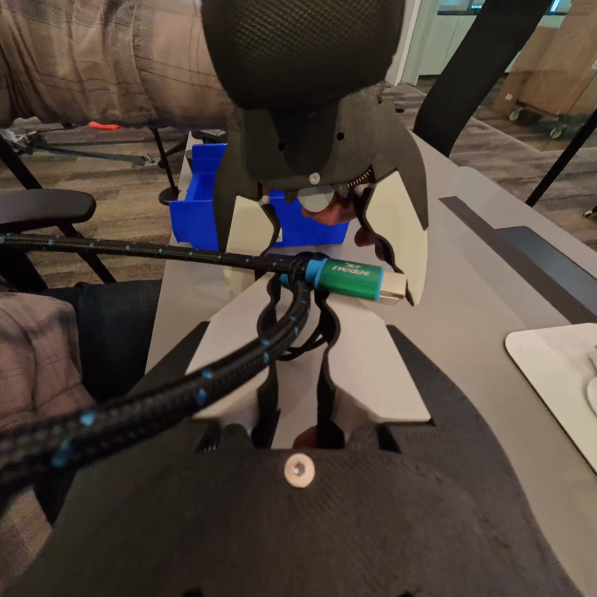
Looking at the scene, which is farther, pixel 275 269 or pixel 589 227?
pixel 589 227

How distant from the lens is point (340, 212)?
0.20 metres

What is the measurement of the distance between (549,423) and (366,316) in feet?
1.07

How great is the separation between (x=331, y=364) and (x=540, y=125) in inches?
177.52

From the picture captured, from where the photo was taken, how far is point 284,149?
5.15 inches

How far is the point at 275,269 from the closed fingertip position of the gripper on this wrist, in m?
0.04

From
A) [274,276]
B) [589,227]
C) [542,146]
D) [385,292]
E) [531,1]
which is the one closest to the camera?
[385,292]

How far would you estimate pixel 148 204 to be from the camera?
1799 millimetres

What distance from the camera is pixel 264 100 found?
6.1 centimetres

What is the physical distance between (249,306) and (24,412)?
0.936 feet

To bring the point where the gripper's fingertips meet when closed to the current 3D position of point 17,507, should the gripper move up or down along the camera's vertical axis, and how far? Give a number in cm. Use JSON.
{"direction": "down", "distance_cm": 19.8}

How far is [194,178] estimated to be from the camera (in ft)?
1.64

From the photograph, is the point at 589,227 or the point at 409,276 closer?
the point at 409,276

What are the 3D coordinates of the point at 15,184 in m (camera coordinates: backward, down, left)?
(-1.901, -0.863, 2.147)

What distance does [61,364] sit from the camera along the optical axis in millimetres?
298

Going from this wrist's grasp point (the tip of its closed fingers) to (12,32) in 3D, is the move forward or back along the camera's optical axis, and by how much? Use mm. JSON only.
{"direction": "forward", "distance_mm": 36}

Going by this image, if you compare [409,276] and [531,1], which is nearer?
[409,276]

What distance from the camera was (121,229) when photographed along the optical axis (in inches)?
63.23

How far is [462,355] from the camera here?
0.32m

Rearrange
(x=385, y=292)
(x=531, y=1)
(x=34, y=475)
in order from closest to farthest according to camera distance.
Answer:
1. (x=34, y=475)
2. (x=385, y=292)
3. (x=531, y=1)

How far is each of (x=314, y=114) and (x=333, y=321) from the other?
103mm

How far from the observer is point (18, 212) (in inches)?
14.45

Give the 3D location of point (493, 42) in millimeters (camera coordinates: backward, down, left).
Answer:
(-849, -869, -662)

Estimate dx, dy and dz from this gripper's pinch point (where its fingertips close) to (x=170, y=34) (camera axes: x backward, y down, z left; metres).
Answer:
(-0.028, -0.177, 0.093)

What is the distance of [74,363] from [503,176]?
2.95 m

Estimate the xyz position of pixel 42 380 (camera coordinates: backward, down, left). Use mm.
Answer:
(-277, 90, 283)

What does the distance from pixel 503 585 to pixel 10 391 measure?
0.35 metres
